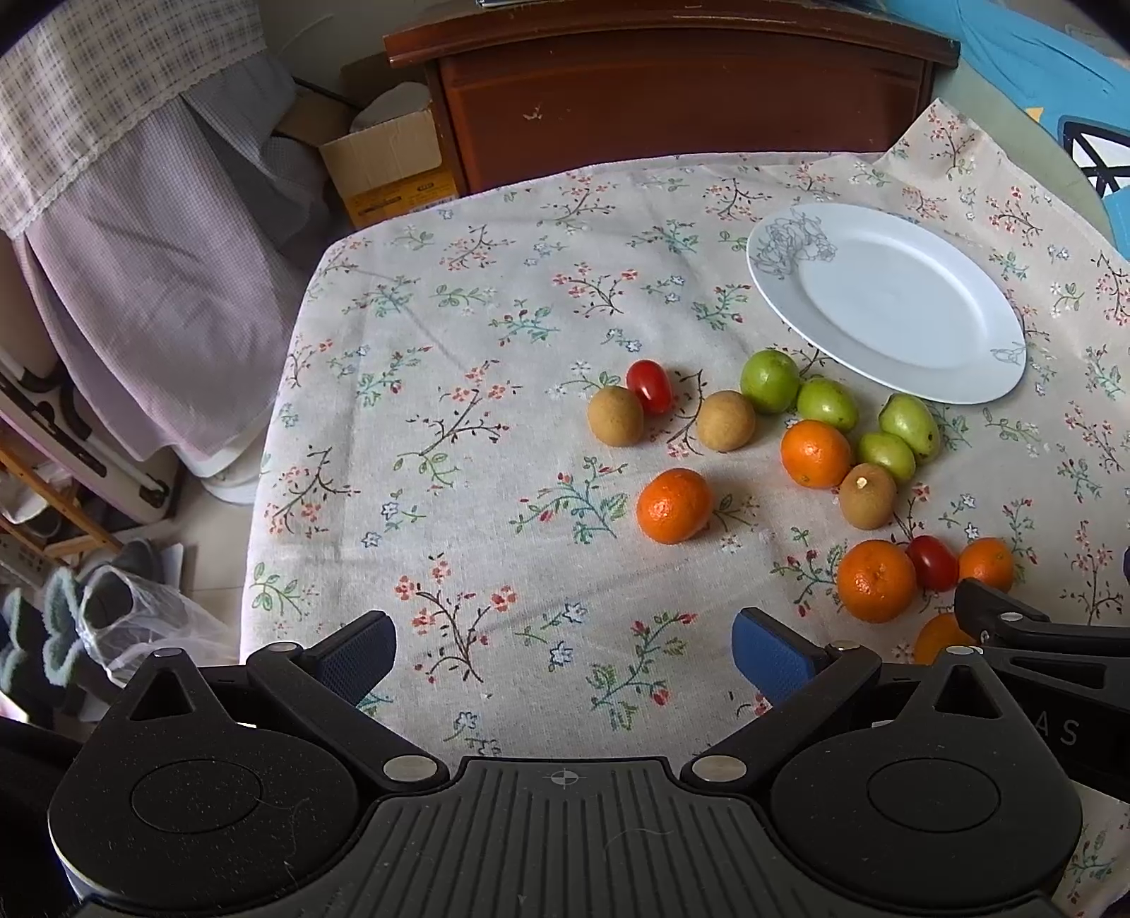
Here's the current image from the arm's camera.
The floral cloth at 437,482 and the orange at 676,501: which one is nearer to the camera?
The orange.
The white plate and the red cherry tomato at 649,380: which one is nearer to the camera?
The red cherry tomato.
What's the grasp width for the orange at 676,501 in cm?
3.2cm.
